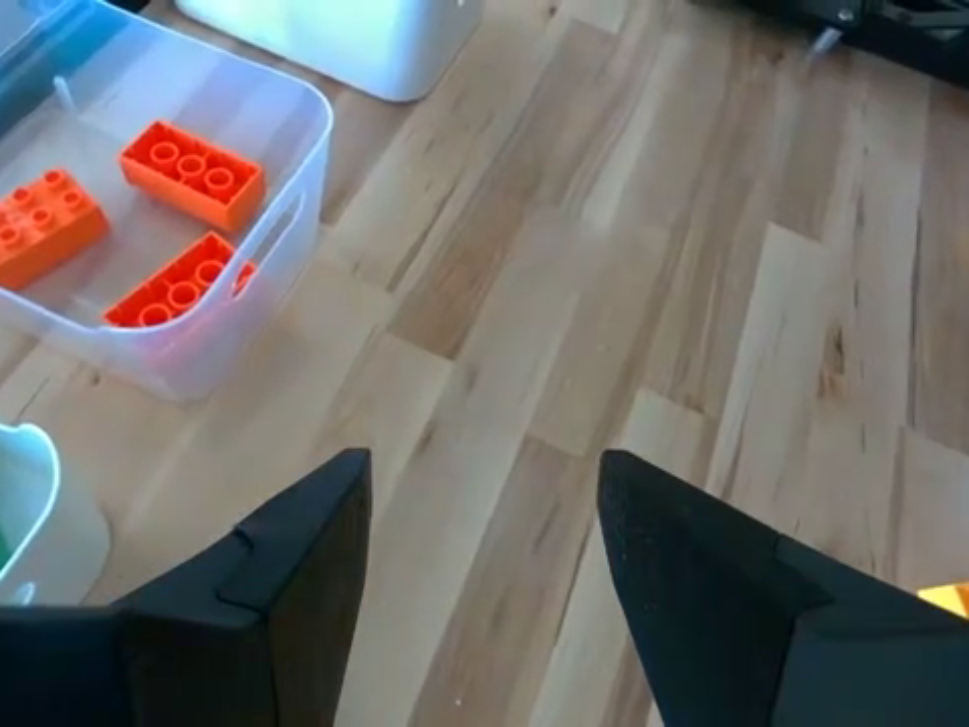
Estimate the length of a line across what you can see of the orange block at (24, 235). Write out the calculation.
Actual span ~ 3.8 cm
Edge pixels: (6, 199), (45, 274)
Apparent span = sqrt((45 - 6)**2 + (274 - 199)**2) = 85 px
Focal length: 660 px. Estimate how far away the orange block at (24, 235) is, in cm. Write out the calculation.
Distance from the camera = focal length * actual span / apparent span = 660 * 3.8 / 85 = 29.5 cm
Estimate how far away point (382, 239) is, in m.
0.35
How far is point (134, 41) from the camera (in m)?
0.40
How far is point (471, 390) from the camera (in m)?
0.32
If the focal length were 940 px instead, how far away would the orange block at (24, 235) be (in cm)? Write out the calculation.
Distance from the camera = focal length * actual span / apparent span = 940 * 3.8 / 85 = 42.0 cm
